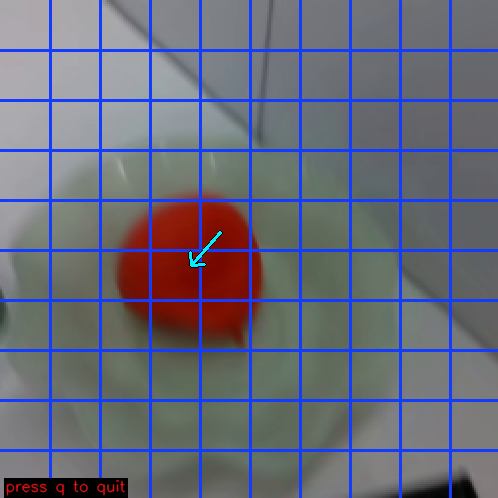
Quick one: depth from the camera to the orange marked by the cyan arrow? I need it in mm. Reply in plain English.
About 352 mm.
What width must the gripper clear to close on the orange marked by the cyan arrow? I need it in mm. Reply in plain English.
Looks like 84 mm.
